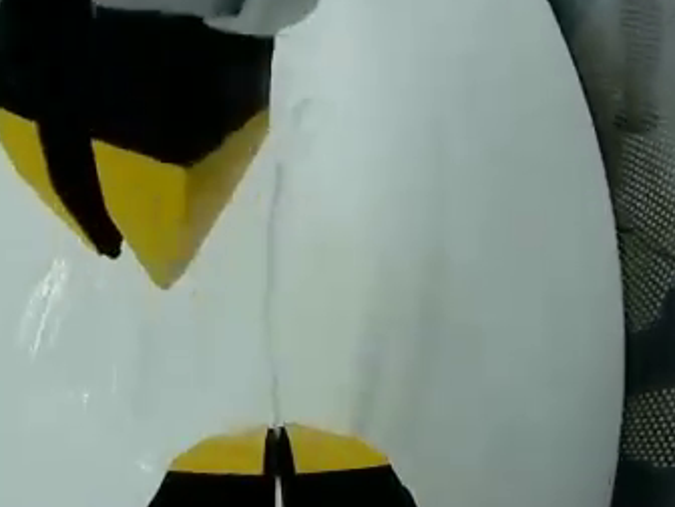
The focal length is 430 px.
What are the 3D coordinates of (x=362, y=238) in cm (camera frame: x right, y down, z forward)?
(1.2, -0.7, 20.2)

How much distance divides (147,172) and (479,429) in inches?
5.94

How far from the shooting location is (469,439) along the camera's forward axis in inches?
6.03

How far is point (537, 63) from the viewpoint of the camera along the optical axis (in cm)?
20.7

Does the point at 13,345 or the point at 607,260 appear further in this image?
the point at 13,345

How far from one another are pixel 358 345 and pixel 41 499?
23.6 centimetres

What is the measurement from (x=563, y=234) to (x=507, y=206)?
3.0cm

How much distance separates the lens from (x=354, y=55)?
25.1 centimetres

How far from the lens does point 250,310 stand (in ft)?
0.674

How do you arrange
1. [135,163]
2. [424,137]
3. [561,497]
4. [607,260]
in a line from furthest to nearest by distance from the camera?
[424,137] > [607,260] > [561,497] > [135,163]

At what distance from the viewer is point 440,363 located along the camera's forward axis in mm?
169

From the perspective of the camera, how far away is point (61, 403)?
0.721ft

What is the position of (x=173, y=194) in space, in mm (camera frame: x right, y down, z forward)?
(-28, -10, 68)

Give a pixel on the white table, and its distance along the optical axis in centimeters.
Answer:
[459, 149], 20.3 centimeters

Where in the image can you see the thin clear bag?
[278,349]

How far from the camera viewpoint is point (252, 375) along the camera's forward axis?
192 mm

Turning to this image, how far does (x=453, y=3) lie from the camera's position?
0.244 meters

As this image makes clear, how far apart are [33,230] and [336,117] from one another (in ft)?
0.894

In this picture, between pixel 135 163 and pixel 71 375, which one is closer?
pixel 135 163
